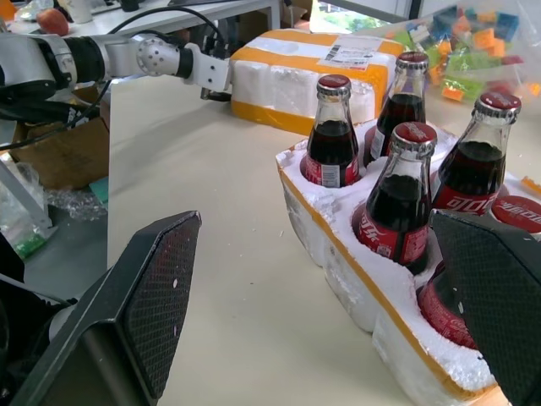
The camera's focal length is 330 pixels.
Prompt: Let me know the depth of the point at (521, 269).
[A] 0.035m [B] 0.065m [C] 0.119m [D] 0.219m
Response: B

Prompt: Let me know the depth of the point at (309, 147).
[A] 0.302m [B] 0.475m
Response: A

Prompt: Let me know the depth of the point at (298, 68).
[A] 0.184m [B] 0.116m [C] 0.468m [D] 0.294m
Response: C

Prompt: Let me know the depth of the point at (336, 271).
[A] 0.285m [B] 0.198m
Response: A

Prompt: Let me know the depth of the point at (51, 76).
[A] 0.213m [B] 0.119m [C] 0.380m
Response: C

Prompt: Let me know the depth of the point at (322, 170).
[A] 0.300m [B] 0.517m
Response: A

